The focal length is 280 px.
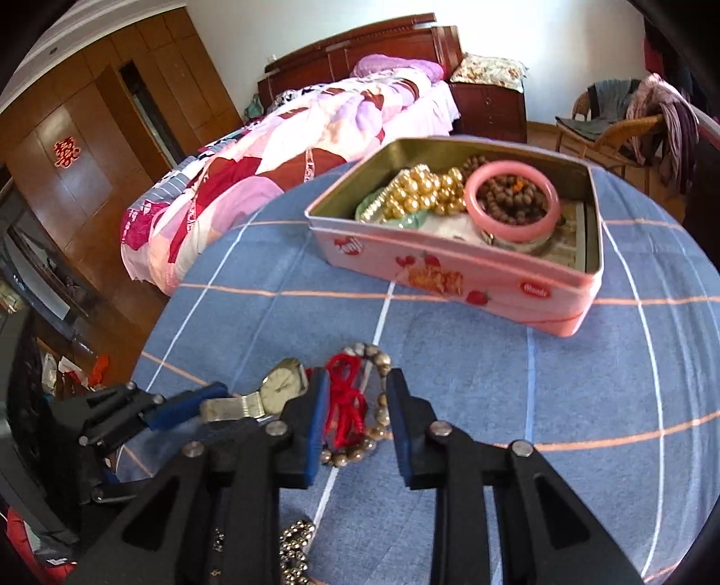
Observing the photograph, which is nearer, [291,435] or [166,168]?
[291,435]

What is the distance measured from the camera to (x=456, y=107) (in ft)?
4.916

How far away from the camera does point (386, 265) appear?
0.598 feet

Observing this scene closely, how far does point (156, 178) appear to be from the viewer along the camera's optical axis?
6.914 feet

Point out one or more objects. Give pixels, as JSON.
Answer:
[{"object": "pink bangle", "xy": [513, 200]}, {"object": "red cord", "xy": [346, 396]}, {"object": "bead bracelet", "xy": [363, 445]}]

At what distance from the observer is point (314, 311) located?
0.652 ft

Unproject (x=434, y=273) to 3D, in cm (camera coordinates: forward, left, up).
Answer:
(15.8, -4.9, 2.0)

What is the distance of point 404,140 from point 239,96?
3650 mm

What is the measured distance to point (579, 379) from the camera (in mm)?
107

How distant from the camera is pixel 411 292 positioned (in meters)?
0.182

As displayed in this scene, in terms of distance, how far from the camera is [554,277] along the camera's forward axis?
0.104 metres

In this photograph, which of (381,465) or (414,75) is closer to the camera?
(381,465)

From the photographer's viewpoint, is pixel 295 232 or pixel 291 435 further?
pixel 295 232

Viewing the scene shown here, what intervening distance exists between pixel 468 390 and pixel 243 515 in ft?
0.395

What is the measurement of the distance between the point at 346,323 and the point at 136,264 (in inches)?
66.39

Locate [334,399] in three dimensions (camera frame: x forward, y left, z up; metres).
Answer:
(0.137, 0.009, -0.048)

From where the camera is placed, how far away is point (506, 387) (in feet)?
0.402

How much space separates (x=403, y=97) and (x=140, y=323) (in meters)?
2.117
